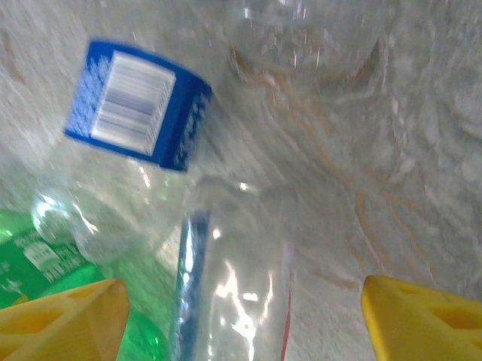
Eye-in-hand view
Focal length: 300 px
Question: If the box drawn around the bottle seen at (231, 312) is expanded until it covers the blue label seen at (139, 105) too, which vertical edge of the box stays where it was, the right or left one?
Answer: Right.

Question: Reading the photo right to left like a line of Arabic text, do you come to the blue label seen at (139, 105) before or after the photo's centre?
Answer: After.

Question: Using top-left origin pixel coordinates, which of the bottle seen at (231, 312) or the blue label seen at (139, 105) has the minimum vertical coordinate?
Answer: The blue label.

